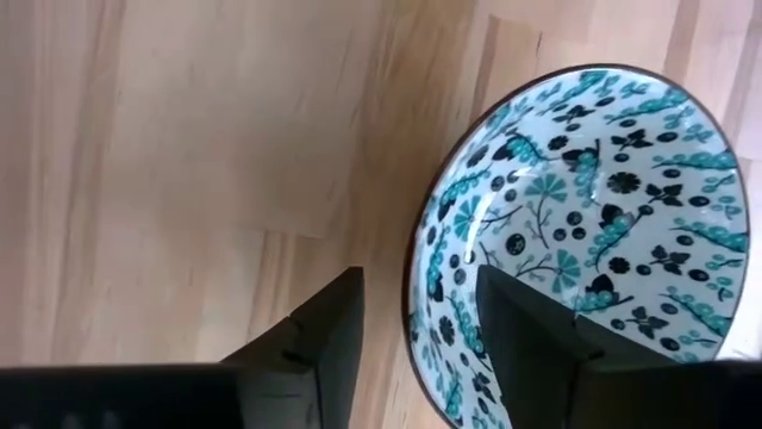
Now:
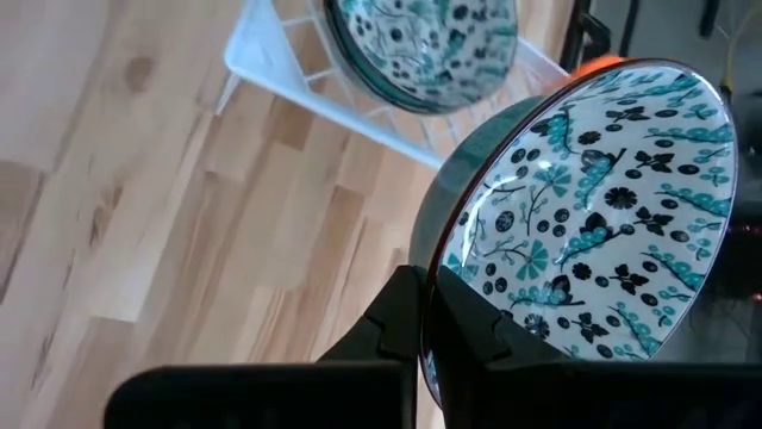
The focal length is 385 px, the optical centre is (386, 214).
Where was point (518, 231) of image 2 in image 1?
moved
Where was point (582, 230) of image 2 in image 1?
moved
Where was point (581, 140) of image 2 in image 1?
moved
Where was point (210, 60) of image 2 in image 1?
out of view
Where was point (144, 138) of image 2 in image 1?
out of view
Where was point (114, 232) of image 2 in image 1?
out of view
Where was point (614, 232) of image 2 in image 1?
moved
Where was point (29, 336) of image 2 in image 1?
out of view
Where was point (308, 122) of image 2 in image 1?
out of view
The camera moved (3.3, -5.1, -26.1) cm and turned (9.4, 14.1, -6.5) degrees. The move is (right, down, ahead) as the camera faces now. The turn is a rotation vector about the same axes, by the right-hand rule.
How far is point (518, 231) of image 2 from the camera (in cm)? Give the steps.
Same point in image 1: it moved, so can't triangulate
Estimated depth ≈ 15.8 cm
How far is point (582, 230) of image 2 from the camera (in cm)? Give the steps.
Same point in image 1: it moved, so can't triangulate
Estimated depth ≈ 16.4 cm
